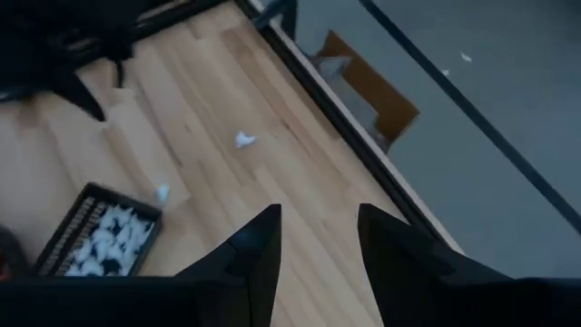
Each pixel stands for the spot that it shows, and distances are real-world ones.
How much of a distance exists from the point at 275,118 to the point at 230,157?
0.10 metres

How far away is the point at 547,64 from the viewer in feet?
5.58

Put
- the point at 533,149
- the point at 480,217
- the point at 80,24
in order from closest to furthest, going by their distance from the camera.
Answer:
the point at 80,24
the point at 480,217
the point at 533,149

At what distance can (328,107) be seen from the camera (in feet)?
1.65

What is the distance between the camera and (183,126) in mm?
483

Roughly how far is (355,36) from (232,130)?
138.7 centimetres

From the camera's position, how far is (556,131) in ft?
5.11

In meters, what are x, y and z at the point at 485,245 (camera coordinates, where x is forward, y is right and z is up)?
(1.312, 0.861, -0.358)

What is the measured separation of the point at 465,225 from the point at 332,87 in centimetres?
98.7

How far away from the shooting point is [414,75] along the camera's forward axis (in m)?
1.58

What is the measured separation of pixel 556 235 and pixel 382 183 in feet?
4.72

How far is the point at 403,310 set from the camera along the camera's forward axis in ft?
0.24

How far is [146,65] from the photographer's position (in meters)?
0.52

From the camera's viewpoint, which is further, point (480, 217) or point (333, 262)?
point (480, 217)

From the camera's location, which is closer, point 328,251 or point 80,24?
point 80,24

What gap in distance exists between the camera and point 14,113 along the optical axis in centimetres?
46.8

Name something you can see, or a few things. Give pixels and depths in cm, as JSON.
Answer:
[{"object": "cardboard box", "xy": [364, 91], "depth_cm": 73.6}]

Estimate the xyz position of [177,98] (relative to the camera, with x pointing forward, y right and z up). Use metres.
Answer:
(0.500, -0.193, 0.113)
